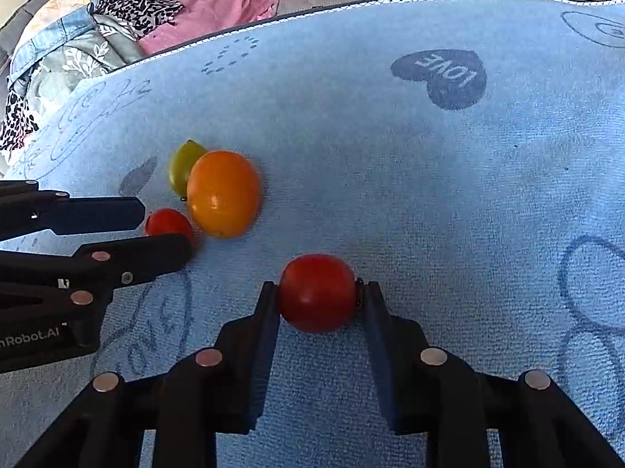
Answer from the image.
Looking from the camera, where would a wedge on the green fruit at 179,171 stop it from drifting sideways into the small red tomato at 317,288, right or left?

right

If a scanner bar swept this photo starting at its right side, which would it pass over sooner, the small red tomato at 317,288 or the green fruit at 179,171?

the small red tomato

Scanning this photo from top to bottom, which of the orange fruit at 223,184 or the small red tomato at 317,288 do you reach last?

the small red tomato

Which side of the blue towel at 548,184 do I nudge, right or left, so it ends up farther from the middle of the image?

left

